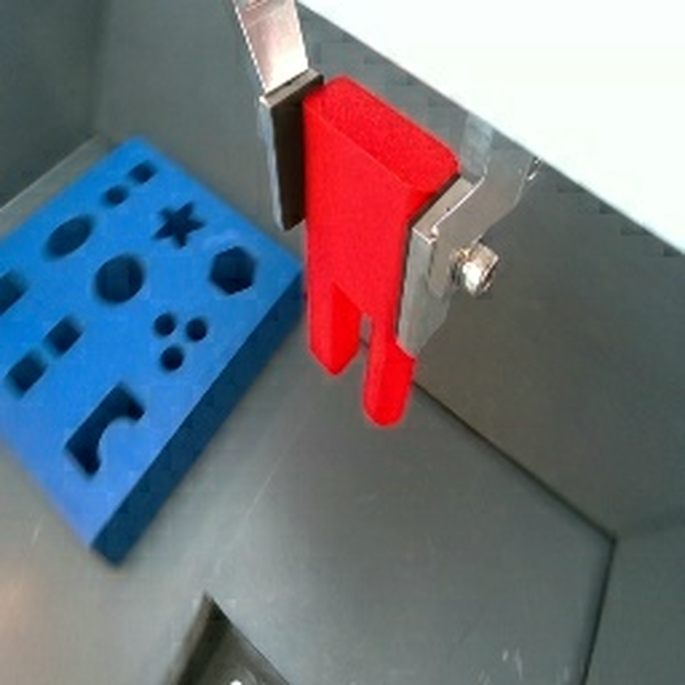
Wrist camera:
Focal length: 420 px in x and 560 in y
Of the surface at x=161, y=448 and the surface at x=402, y=311, the camera is farther from the surface at x=161, y=448.
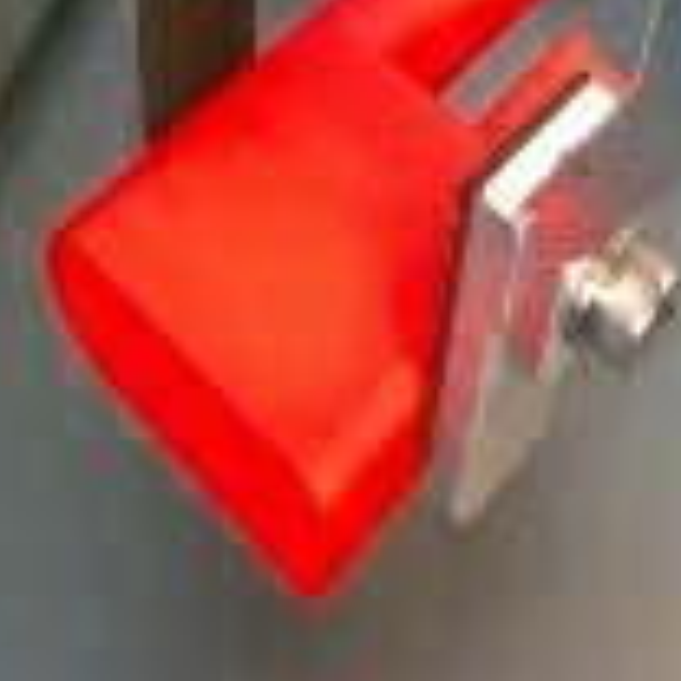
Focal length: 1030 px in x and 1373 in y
Of the surface at x=455, y=553 and the surface at x=252, y=500, the camera is farther from the surface at x=455, y=553.
